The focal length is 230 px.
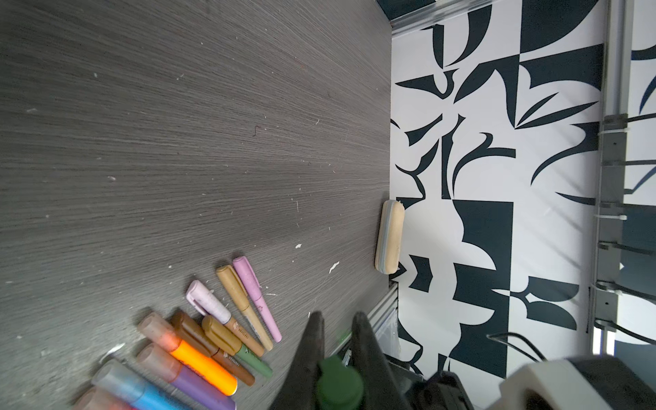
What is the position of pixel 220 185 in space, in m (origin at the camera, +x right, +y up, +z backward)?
(-0.127, 0.011, -0.249)

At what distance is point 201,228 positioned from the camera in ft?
0.77

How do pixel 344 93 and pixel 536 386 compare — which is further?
pixel 344 93

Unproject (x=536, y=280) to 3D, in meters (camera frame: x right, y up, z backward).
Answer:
(0.471, -0.188, -0.541)

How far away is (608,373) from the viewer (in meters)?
0.09

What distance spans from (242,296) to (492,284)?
613 mm

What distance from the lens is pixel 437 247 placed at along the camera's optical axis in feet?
2.16

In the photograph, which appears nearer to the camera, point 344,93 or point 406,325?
point 344,93

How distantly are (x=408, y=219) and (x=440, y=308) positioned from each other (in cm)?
25.4

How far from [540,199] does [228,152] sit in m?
0.66

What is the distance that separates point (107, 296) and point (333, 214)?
0.31 metres

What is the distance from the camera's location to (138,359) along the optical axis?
18.9 cm

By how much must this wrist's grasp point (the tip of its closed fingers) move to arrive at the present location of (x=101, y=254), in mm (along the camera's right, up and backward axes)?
(-178, 9, -80)

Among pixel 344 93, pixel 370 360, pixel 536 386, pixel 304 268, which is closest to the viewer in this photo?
pixel 370 360

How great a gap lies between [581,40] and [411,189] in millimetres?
460

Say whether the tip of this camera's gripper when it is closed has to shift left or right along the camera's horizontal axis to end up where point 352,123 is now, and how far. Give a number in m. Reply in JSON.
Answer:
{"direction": "right", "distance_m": 0.034}

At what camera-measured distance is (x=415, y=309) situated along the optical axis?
0.70 meters

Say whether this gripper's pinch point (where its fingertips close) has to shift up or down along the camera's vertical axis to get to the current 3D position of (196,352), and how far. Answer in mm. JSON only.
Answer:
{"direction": "down", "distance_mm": 90}

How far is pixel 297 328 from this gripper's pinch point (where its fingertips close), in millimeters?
306

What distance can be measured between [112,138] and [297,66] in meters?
0.24

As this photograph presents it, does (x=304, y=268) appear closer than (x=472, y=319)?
Yes

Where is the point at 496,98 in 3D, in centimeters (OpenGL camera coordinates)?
(39.6, 22.5, -56.8)

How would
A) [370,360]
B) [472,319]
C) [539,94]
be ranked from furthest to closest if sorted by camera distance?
[472,319]
[539,94]
[370,360]

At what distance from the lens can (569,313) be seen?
0.51 meters

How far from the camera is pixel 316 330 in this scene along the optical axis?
81 millimetres

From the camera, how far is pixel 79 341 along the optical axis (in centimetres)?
16.6

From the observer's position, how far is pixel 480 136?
1.934ft
